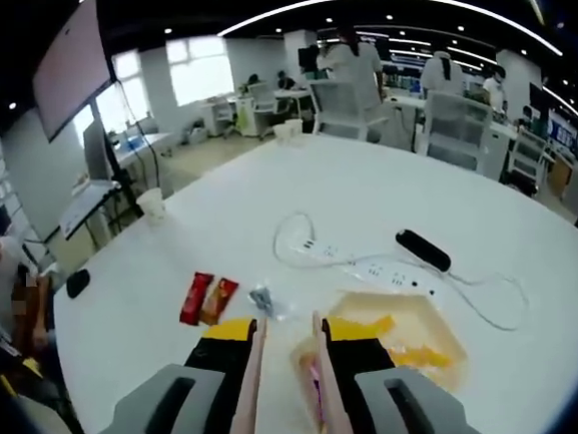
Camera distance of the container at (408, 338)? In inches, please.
8.1 inches
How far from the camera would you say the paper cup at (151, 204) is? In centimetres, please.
45.5 centimetres
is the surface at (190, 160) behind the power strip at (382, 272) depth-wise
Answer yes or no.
yes
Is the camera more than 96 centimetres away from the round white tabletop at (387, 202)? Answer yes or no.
no
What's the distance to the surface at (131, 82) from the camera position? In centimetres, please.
277.5 centimetres
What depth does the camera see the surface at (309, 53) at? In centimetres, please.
289.1 centimetres
